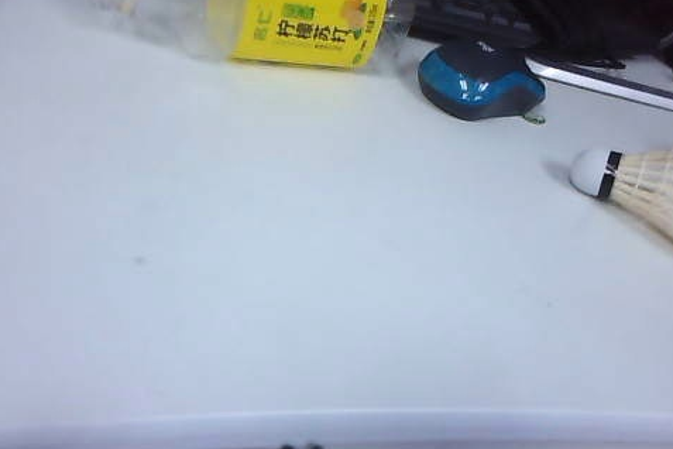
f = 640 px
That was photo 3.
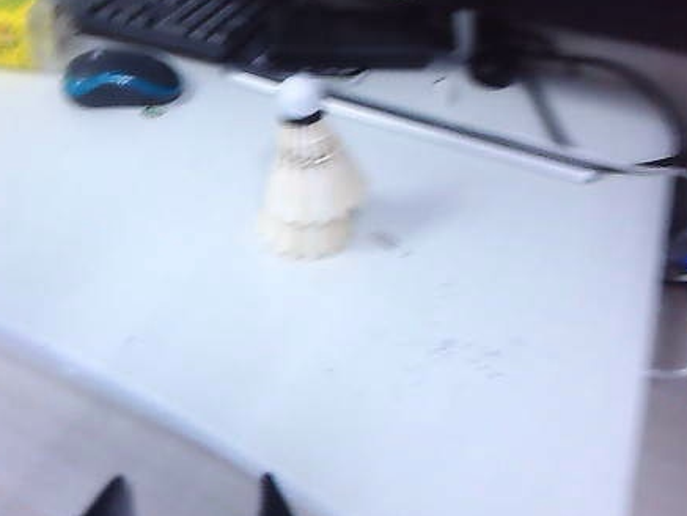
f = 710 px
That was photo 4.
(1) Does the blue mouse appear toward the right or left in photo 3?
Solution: right
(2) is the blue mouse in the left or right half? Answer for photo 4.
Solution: left
